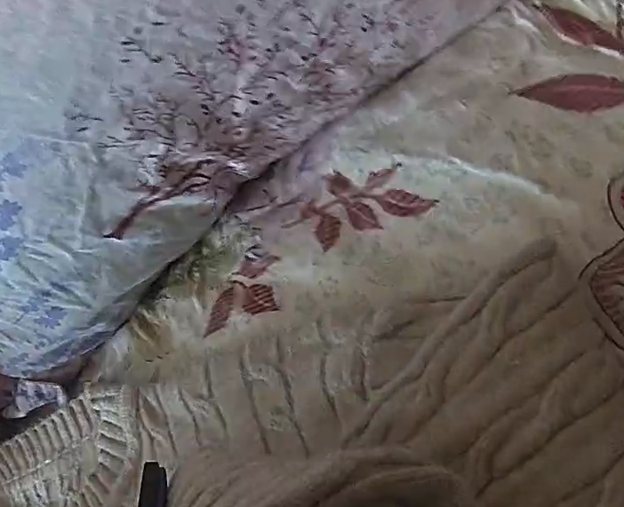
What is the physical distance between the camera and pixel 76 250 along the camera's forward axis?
5.31 inches

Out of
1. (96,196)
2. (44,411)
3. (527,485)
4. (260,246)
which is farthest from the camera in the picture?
(44,411)

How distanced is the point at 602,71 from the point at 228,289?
5.33 inches

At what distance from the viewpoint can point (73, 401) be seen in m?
0.200

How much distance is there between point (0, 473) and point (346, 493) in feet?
0.691

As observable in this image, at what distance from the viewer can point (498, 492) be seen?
0.320 feet

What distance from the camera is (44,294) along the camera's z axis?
0.477 ft

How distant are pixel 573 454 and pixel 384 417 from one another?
0.043 metres

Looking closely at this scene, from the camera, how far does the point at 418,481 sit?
0.088m

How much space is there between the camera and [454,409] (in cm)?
10.8

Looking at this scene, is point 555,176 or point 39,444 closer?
point 555,176

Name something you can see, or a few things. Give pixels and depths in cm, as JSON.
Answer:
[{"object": "sweater", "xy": [493, 385], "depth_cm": 10.7}]

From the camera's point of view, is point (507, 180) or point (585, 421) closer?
point (585, 421)

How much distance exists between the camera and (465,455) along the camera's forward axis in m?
0.102

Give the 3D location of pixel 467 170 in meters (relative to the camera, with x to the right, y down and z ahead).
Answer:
(0.044, -0.024, 0.149)

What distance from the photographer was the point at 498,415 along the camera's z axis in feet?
0.339

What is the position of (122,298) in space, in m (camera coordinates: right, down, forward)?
(-0.058, 0.013, 0.159)
